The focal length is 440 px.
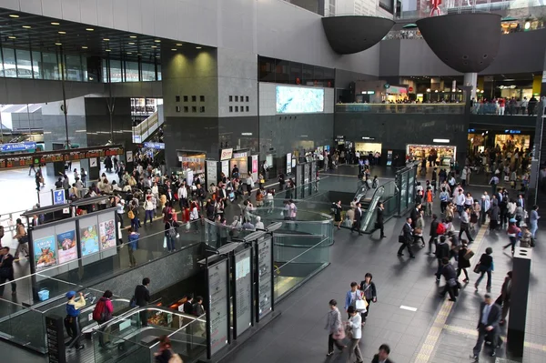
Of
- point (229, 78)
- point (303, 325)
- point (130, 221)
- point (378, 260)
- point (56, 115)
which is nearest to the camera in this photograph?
point (303, 325)

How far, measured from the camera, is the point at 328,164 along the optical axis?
35.1 meters

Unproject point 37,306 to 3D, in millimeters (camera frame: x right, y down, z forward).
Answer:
(-5054, 2679, 9531)

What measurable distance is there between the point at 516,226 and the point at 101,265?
13.1 metres

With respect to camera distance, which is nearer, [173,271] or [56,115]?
[173,271]

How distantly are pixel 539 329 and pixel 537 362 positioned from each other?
4.62ft

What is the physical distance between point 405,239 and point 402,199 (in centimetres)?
679

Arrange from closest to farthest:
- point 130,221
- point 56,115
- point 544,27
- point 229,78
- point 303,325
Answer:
1. point 303,325
2. point 130,221
3. point 229,78
4. point 56,115
5. point 544,27

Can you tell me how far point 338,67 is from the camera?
1448 inches

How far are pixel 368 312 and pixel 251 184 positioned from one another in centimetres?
1462

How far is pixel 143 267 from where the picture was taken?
13.1 meters

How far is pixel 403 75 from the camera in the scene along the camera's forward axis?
141 feet

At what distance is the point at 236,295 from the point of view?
27.8 feet

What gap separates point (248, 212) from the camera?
16.3 m

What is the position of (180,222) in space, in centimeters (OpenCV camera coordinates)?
(-340, 151, 1633)

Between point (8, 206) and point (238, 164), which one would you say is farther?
point (238, 164)

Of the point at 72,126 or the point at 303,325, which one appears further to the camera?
the point at 72,126

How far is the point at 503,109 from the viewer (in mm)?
29953

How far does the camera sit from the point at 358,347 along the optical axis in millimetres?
7961

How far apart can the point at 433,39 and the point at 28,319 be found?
33.0 meters

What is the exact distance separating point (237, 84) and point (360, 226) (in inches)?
482

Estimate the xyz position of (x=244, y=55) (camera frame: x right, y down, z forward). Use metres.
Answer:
(-1.64, -7.24, 25.39)

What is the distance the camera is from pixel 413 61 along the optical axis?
139ft
